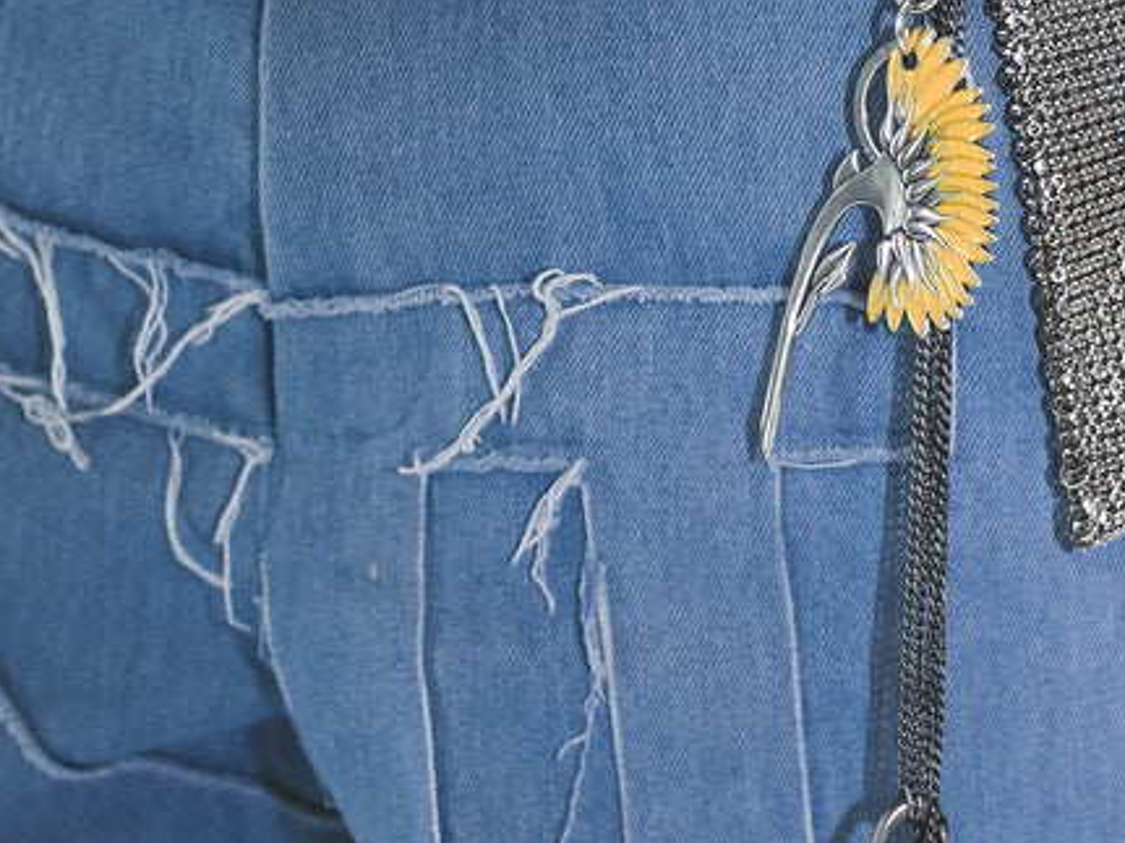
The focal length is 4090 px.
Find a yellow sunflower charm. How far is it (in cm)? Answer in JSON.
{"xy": [901, 202], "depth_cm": 81.1}
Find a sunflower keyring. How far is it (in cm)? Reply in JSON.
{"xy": [917, 293], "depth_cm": 81.0}
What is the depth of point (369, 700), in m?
0.842
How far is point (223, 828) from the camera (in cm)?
97.6
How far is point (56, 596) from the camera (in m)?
0.909
